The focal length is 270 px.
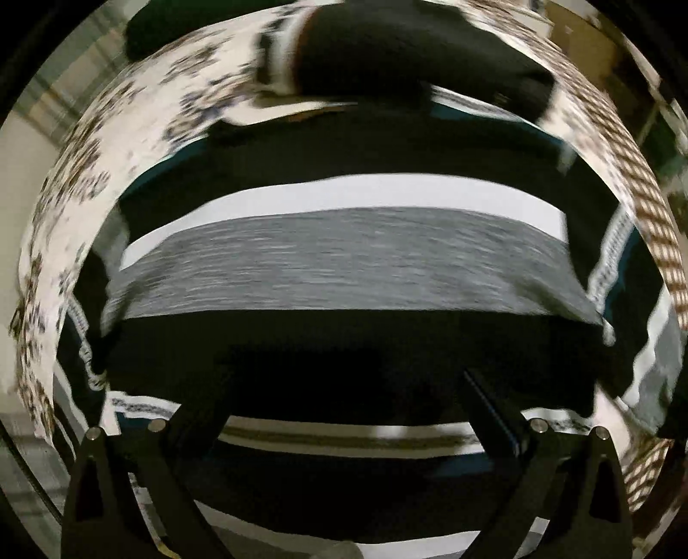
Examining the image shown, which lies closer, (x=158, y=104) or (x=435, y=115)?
(x=435, y=115)

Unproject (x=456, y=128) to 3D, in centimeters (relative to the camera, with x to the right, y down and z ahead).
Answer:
(10.4, -15.6, 19.9)

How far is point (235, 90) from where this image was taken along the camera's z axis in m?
0.295

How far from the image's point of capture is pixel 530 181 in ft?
0.587

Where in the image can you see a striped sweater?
[344,258]

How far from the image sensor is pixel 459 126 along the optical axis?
0.199 metres

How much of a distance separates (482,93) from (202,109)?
1.302 feet

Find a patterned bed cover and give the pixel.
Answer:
[172,86]

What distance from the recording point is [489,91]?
19.8 centimetres

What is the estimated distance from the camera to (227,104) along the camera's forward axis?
28.5 centimetres

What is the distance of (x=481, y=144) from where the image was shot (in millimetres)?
192

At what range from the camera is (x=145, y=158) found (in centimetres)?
28.5

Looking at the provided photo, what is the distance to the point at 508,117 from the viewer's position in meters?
0.200

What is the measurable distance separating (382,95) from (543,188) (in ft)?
0.655

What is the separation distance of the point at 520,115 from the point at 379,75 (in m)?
0.177

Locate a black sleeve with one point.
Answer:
(409, 56)

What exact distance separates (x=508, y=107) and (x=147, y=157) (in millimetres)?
512

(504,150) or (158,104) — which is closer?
(504,150)

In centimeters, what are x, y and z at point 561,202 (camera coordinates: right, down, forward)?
(19.9, -8.4, 17.3)
